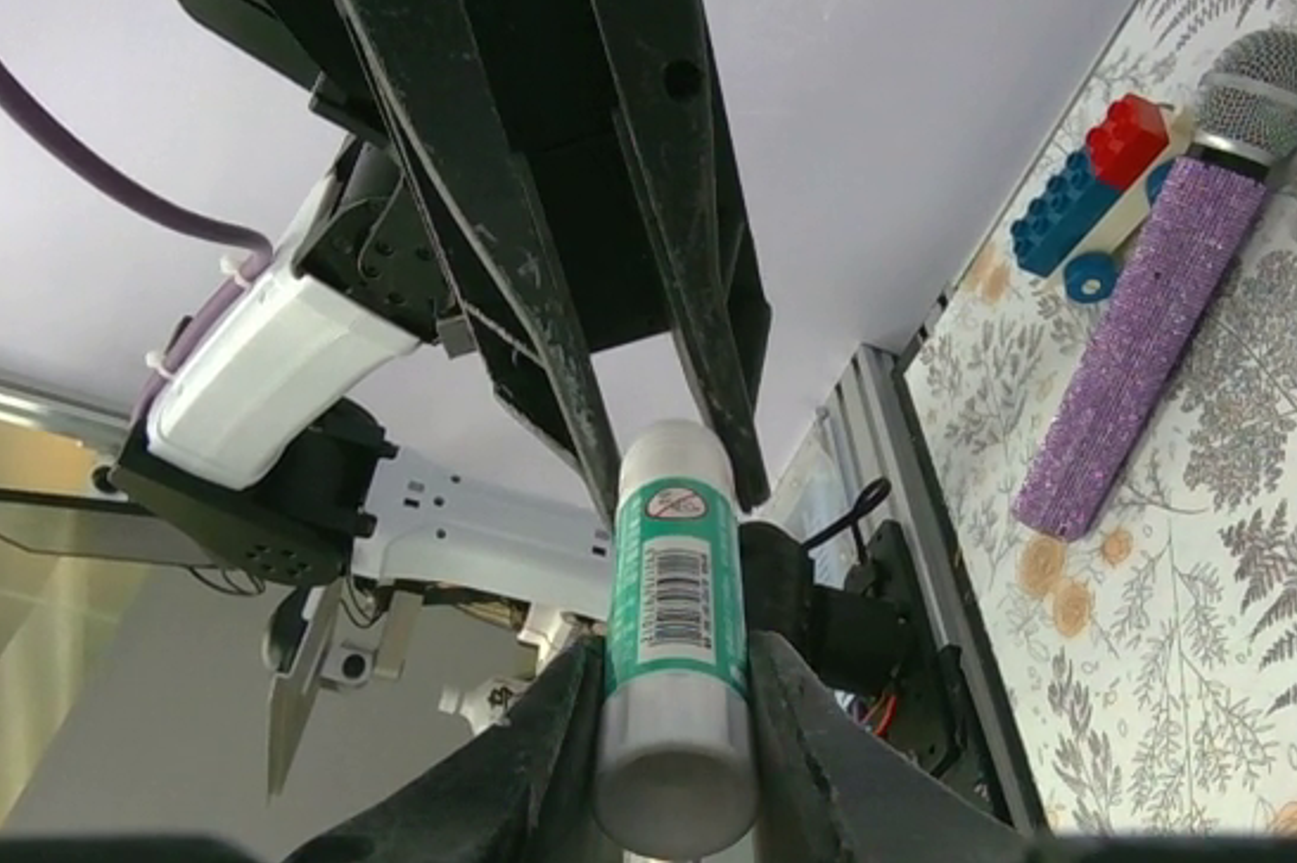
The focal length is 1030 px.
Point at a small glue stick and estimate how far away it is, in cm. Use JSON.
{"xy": [676, 769], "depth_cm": 11.5}
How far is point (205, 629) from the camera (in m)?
2.226
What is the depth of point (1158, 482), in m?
0.476
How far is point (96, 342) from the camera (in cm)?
84.8
